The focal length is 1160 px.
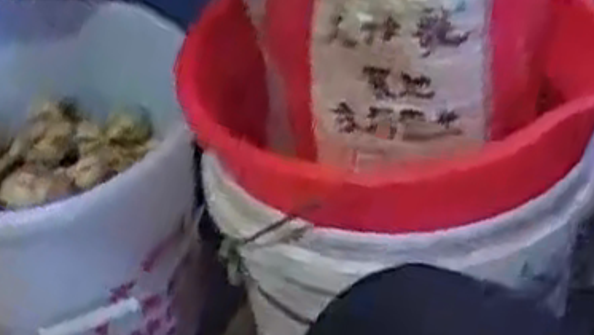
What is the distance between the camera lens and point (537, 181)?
67.8cm

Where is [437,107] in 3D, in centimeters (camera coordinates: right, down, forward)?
(8.5, -3.6, 70.4)

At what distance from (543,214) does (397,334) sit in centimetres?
23.6

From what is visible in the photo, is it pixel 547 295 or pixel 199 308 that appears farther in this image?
pixel 199 308

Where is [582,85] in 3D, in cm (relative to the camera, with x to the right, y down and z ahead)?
(19.3, -5.6, 78.8)

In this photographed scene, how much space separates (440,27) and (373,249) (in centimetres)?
13.7

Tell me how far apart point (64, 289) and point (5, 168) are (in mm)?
168

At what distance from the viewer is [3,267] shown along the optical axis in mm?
785

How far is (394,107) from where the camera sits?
705mm

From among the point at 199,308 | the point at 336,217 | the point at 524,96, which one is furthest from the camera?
the point at 199,308

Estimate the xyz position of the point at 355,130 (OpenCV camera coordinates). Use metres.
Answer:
(0.036, -0.023, 0.714)

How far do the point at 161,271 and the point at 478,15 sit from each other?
0.962ft

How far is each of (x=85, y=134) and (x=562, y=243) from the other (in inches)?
15.81

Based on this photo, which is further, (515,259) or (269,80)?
(269,80)

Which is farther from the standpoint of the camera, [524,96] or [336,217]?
[524,96]

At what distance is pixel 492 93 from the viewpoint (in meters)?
0.705

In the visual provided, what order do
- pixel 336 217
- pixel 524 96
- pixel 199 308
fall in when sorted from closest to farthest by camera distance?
1. pixel 336 217
2. pixel 524 96
3. pixel 199 308

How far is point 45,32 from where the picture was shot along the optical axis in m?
0.936

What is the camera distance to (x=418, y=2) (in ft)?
2.228

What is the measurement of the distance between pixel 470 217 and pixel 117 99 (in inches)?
16.11

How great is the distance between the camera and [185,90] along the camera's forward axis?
0.727 meters

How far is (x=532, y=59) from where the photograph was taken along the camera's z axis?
28.98 inches

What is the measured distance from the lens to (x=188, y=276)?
85.6 centimetres
